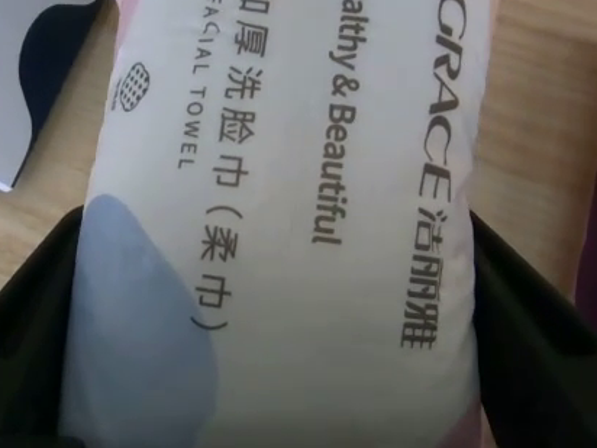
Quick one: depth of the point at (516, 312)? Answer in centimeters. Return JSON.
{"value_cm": 9.2}
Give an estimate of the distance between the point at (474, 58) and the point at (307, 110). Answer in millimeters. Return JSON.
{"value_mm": 31}
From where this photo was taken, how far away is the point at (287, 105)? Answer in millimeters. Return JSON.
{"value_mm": 84}
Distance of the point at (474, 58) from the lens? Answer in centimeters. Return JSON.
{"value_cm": 9.0}
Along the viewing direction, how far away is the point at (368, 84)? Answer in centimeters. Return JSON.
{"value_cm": 8.7}
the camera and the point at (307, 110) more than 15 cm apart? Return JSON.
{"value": false}
